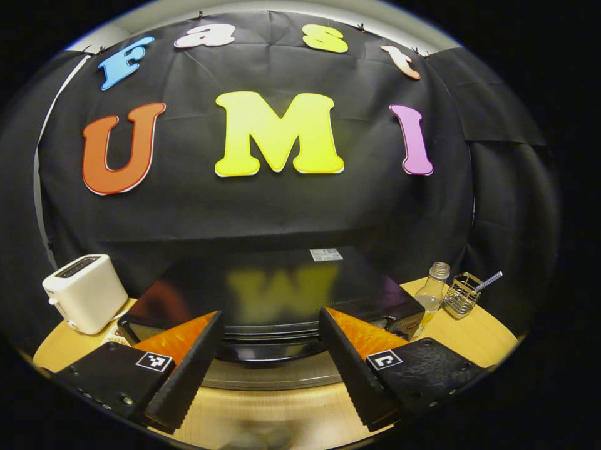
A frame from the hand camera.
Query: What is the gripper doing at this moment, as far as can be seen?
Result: Held open, grasping nothing
Query: Could you estimate how much farther the spot at pixel [302, 200] is from the camera than the spot at pixel [435, 290]? Answer in a sentence.
Result: Depth-wise, the spot at pixel [302, 200] exceeds the spot at pixel [435, 290] by 247 mm.
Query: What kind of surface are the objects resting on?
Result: A light wooden tabletop
Query: Is the camera closer to the spot at [275, 294] than to the spot at pixel [340, 333]? (Y/N)
Result: N.
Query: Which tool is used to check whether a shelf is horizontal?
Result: A spirit level
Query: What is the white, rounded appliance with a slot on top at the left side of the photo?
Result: A toaster
